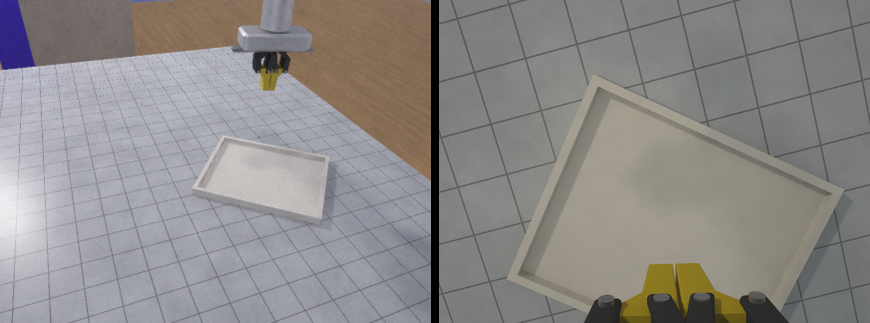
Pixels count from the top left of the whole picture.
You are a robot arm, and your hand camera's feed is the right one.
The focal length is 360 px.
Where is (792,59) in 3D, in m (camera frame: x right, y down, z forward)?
(0.104, -0.077, 0.273)

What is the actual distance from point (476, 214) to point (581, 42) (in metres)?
0.16

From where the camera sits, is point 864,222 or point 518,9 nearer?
point 518,9

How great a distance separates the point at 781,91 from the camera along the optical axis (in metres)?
0.28

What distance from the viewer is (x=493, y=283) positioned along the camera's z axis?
0.968ft

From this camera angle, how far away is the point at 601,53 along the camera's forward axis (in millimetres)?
273

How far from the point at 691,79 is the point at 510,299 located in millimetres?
229

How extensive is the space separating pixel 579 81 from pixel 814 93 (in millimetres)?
179

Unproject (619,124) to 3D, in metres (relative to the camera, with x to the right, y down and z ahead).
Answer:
(-0.027, -0.028, 0.276)

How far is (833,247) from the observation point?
29.1 cm

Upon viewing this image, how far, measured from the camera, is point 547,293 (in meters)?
0.28

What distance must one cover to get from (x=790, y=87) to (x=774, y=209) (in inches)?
3.73

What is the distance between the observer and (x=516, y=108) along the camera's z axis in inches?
10.93

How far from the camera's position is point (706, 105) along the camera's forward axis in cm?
27.7

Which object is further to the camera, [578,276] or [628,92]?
[578,276]

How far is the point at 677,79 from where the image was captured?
275 millimetres
